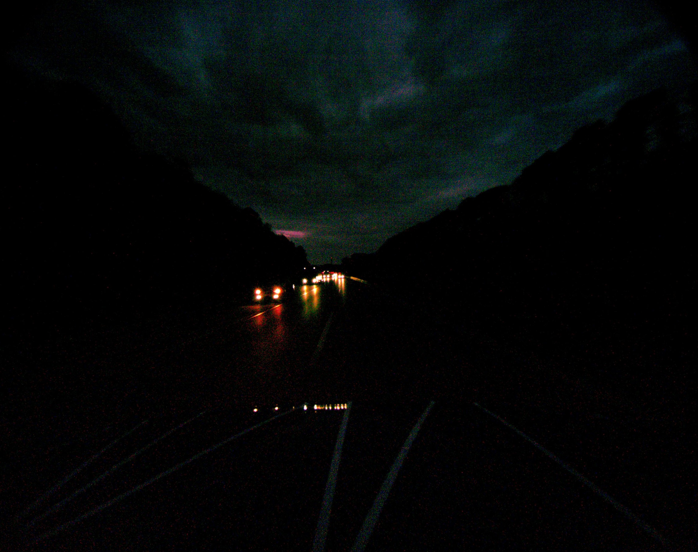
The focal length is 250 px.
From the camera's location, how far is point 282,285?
58.8ft

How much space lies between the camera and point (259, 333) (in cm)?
743

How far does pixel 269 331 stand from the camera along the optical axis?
774 cm

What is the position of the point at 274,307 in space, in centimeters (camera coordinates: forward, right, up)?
(1412, -440, -163)

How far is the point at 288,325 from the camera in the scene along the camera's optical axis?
851 centimetres

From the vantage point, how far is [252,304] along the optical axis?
1590 centimetres

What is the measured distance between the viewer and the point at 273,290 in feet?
52.5

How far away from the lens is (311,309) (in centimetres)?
1251

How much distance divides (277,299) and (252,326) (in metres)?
7.31

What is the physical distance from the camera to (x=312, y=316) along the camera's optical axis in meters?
10.2

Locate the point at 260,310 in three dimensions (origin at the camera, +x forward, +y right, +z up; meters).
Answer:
(12.72, -4.65, -1.66)

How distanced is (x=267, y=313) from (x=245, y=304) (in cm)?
482

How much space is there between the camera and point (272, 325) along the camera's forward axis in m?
8.74

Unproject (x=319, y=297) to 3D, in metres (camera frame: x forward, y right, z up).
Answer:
(19.42, -2.46, -1.45)
